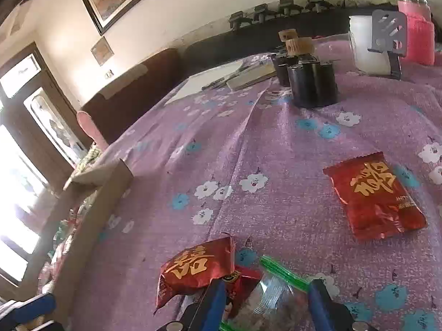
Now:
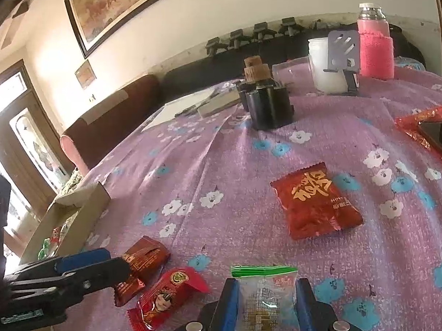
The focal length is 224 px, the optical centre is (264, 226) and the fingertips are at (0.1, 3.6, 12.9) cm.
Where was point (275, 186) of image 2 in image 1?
[329, 174]
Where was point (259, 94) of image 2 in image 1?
[303, 69]
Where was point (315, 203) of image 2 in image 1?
[380, 200]
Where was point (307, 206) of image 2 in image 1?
[372, 202]
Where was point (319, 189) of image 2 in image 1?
[383, 184]
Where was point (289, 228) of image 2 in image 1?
[351, 225]
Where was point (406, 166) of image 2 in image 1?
out of view
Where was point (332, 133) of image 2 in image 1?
[382, 118]
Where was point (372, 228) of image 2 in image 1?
[434, 232]
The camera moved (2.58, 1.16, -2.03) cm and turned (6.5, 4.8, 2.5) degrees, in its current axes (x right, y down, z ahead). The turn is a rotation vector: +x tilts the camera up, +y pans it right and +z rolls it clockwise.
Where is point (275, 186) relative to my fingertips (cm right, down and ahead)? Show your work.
Match in image 1: (329, 174)
Lens distortion: too large to triangulate
Depth ≈ 19.0 cm
Right of the camera = (x - centre x) * depth / focal length = (275 - 264) * 19.0 / 224 = 0.9 cm
Down from the camera = (y - centre y) * depth / focal length = (186 - 226) * 19.0 / 224 = -3.4 cm
From the fingertips = (right, down, depth) - fingertips = (0.9, -3.4, 19.0) - (0.1, 3.6, 12.9) = (0.8, -7.0, 6.1) cm
Is that point where the fingertips would close? no
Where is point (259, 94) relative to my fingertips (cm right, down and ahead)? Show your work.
Match in image 1: (303, 69)
Lens distortion: too large to triangulate
Depth ≈ 24.7 cm
Right of the camera ≈ -0.7 cm
Down from the camera ≈ -16.7 cm
From the fingertips = (right, down, depth) - fingertips = (-0.7, -16.7, 24.7) - (0.1, 3.6, 12.9) = (-0.8, -20.3, 11.8) cm
Is that point where the fingertips would close? no
